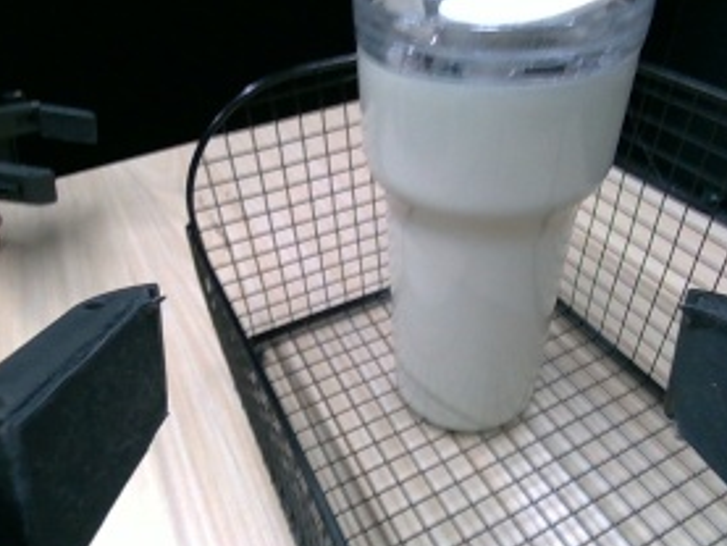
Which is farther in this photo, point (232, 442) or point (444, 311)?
point (232, 442)

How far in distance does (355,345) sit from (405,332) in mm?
89

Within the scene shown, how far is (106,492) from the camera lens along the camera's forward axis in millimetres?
75

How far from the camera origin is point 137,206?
1.630 feet

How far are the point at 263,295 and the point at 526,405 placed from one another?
19.1 cm

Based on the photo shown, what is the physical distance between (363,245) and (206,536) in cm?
24.1

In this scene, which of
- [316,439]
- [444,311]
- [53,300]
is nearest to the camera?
[444,311]

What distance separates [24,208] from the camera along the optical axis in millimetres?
501

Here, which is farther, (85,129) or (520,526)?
(85,129)

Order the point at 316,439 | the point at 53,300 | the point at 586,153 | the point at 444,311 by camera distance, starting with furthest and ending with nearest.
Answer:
1. the point at 53,300
2. the point at 316,439
3. the point at 444,311
4. the point at 586,153

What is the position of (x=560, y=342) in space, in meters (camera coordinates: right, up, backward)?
(0.120, -0.042, -0.348)

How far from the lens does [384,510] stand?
0.273 metres

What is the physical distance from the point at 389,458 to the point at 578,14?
0.714 feet

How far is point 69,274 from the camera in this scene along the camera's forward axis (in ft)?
1.396

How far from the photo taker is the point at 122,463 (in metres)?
0.079

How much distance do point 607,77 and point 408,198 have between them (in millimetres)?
74

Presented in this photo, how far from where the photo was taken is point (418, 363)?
0.911 ft

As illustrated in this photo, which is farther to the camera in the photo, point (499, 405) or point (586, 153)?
point (499, 405)

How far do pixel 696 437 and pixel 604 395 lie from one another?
0.804 ft

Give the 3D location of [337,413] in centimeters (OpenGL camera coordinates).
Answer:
(-1.4, -7.7, -31.6)

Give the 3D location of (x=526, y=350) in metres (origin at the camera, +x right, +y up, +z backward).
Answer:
(0.074, -0.035, -0.261)

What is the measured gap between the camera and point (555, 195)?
0.633ft

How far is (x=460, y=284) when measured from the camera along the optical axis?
0.752 feet
